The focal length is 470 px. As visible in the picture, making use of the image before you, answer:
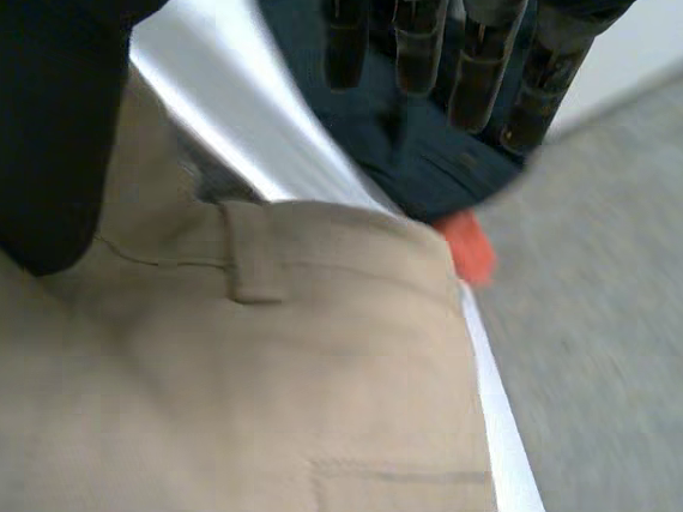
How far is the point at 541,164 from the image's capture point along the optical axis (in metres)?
0.83

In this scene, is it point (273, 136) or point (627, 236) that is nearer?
point (273, 136)

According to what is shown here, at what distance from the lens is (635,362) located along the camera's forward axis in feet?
1.97

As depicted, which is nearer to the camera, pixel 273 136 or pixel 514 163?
pixel 273 136

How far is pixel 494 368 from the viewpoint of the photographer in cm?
68.0

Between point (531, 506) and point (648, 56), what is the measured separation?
0.69 meters

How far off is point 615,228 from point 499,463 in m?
0.40

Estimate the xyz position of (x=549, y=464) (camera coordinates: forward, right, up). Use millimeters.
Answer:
(601, 263, -264)

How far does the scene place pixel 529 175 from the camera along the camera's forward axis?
83.2cm

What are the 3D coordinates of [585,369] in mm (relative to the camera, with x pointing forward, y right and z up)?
(631, 322, -151)

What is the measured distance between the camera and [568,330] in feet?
2.19

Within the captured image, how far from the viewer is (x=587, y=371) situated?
2.061 feet

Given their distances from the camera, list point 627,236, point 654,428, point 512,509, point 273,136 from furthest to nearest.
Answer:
1. point 627,236
2. point 654,428
3. point 512,509
4. point 273,136

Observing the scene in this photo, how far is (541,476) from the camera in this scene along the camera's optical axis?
599 millimetres

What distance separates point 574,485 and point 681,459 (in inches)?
4.58

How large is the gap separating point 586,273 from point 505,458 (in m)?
0.31

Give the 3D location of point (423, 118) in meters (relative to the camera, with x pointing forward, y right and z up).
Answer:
(0.497, 0.086, 0.144)

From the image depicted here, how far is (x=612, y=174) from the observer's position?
0.74 meters

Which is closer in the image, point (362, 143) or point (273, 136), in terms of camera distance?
point (273, 136)

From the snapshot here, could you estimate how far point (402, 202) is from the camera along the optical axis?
571 millimetres

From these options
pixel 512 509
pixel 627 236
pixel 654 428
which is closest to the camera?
pixel 512 509

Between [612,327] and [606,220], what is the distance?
6.74 inches

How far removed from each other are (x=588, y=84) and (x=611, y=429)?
1.724 feet
